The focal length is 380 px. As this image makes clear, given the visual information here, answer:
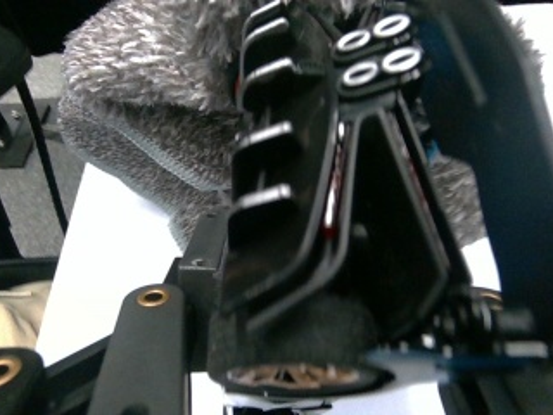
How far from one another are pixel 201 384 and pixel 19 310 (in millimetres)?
202

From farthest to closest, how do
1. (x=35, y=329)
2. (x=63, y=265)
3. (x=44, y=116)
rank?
(x=44, y=116) → (x=35, y=329) → (x=63, y=265)

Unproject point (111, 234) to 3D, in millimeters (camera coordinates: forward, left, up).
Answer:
(213, 96, -16)

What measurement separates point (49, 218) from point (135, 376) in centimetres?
112.4

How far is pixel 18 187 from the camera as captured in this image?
1060 millimetres

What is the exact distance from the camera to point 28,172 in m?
1.095

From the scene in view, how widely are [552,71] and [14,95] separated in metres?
1.548

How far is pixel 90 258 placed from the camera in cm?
20.3

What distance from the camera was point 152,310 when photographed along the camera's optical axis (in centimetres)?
7.0

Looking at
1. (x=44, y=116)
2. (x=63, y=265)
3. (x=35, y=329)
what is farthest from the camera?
(x=44, y=116)

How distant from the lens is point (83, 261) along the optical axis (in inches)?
7.93

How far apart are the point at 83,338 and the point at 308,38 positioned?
172 millimetres

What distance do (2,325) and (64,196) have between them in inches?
35.27

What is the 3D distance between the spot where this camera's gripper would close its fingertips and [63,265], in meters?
0.150

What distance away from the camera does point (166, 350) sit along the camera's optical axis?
6.1cm

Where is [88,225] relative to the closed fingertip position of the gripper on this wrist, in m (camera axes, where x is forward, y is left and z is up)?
(0.104, 0.115, -0.004)

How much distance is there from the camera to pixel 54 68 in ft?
4.629

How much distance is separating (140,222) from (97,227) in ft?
0.081

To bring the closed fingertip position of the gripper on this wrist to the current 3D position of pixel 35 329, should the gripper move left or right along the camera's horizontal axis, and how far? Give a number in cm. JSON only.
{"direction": "left", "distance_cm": 18.5}

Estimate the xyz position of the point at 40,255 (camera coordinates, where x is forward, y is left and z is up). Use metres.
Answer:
(0.934, 0.607, -0.122)

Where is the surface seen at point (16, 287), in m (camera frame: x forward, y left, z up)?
(0.325, 0.234, -0.072)

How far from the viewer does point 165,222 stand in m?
0.221

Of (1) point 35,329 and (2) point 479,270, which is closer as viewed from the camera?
(2) point 479,270

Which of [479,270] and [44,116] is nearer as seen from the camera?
[479,270]

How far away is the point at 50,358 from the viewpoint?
0.558ft

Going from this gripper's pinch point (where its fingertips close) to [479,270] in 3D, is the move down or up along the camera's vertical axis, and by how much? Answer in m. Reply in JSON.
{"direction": "down", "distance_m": 0.029}

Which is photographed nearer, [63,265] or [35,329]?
[63,265]
